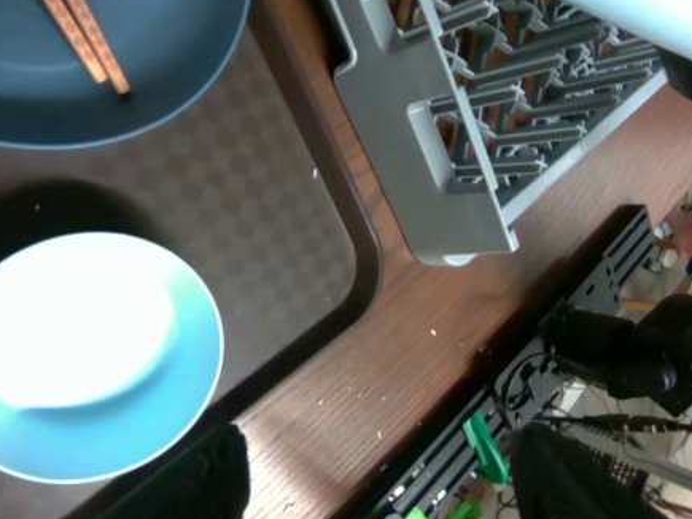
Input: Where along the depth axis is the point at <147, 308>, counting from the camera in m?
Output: 0.300 metres.
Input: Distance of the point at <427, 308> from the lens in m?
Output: 0.425 metres.
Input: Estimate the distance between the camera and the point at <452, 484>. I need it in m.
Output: 0.435 metres.
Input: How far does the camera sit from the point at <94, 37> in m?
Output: 0.261 metres.
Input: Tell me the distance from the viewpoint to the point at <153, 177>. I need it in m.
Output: 0.300 metres.
